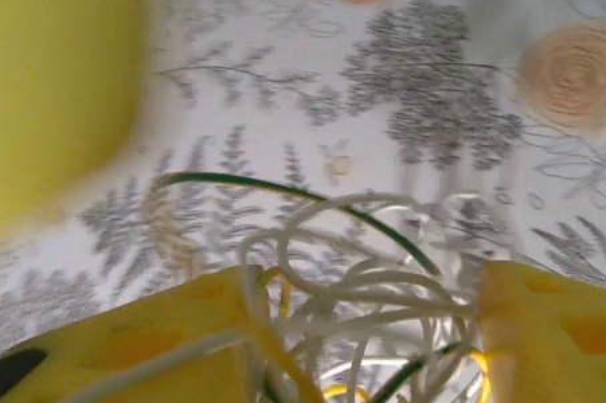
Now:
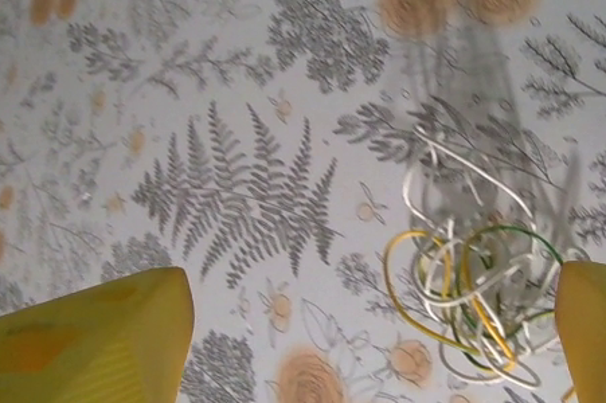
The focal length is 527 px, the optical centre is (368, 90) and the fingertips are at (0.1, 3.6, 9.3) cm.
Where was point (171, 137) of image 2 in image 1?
[164, 155]
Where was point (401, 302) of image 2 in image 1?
out of view
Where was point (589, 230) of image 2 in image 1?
out of view
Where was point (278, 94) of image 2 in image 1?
[337, 144]
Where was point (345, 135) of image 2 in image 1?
[427, 232]
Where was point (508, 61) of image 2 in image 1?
out of view
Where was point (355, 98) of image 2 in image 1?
[453, 185]
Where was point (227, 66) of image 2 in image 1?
[275, 87]
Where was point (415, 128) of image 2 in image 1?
[541, 256]
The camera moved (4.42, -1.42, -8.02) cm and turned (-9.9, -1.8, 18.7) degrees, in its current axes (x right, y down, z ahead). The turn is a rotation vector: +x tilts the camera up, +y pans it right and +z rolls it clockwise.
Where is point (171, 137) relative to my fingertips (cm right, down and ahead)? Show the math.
In image 1: (164, 155)
Lens distortion: small
Without the rotation = (164, 155) rotated by (9.9, 1.8, -18.7) degrees = (202, 123)
Shift in x = 202 - 171 = 31 px
Pixels from centre = 202 - 368 = -166 px
Depth = (focal length · move right - pixels from centre · move ahead) / shift = (527 · 4.42 - (-166) · (-8.02)) / 31 = (2329.34 - 1331.32) / 31 = 998.02 / 31 = 32.2 cm
Right of the camera = (x - centre x) · depth / focal length = (171 - 368) · 32.2 / 527 = -12.0 cm
Down from the camera = (y - centre y) · depth / focal length = (137 - 90) · 32.2 / 527 = 2.9 cm
From the fingertips = (right, down, depth) - fingertips = (-12.0, 2.9, 32.2) - (0.1, 3.6, 9.3) = (-12.1, -0.7, 22.9) cm
Would the fingertips close on that exact spot? no
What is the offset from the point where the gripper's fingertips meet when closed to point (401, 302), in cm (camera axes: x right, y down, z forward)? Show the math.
In image 1: out of view, so can't triangulate
Depth by eye ≈ 22.7 cm
Right of the camera = (x - centre x) · depth / focal length = (401 - 368) · 22.7 / 527 = 1.4 cm
Down from the camera = (y - centre y) · depth / focal length = (302 - 90) · 22.7 / 527 = 9.1 cm
From the fingertips = (right, down, depth) - fingertips = (1.4, 9.1, 22.7) - (0.1, 3.6, 9.3) = (1.3, 5.5, 13.4) cm
Would the fingertips close on that exact spot? no
